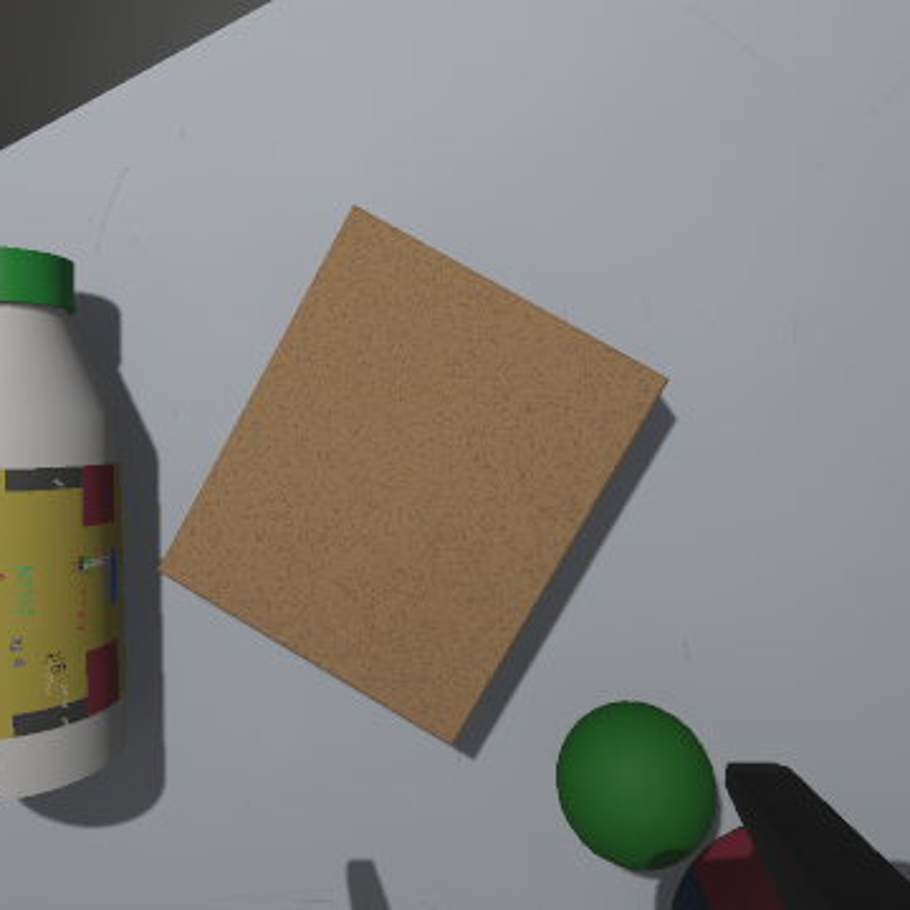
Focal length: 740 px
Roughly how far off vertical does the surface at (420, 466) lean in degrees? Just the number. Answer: 90
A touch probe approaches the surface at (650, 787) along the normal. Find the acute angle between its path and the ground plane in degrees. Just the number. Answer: 66
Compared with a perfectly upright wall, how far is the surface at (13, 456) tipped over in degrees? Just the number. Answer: 57
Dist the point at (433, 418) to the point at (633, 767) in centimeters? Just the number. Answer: 9.7
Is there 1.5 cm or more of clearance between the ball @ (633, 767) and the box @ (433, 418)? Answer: Yes.
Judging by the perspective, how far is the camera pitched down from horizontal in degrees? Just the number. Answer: 86
